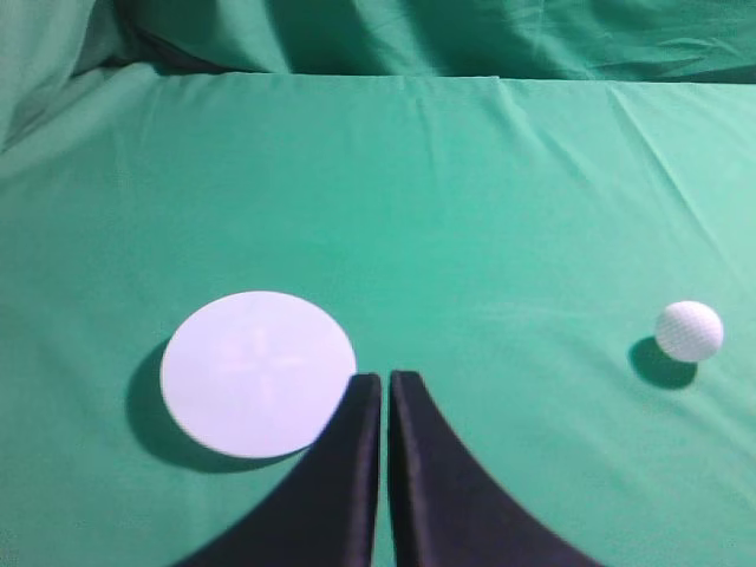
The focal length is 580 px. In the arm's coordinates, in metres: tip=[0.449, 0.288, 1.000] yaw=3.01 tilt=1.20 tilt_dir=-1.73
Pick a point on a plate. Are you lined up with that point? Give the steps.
Plate: pixel (258, 372)
Where the gripper would land if lowered vertically: below the image
Error right in the image ≈ -0.068 m
Error up in the image ≈ 0.153 m
Image right, in the arm's axes = (cos(yaw), sin(yaw)) = (cos(3.01), sin(3.01)) = (-0.991, 0.131)
Image up, in the arm's axes = (-sin(yaw), cos(yaw)) = (-0.131, -0.991)
Move = error right × image right + error up × image up = -0.068 × (-0.991, 0.131) + 0.153 × (-0.131, -0.991) = (0.047, -0.161) m
Target = tip + move = (0.449, 0.288) + (0.047, -0.161) = (0.496, 0.127) m
Length of the move = √(0.047² + (-0.161)²) = 0.168 m
Lined up (within 0.02 m)? 0.168 ≥ 0.02, so no
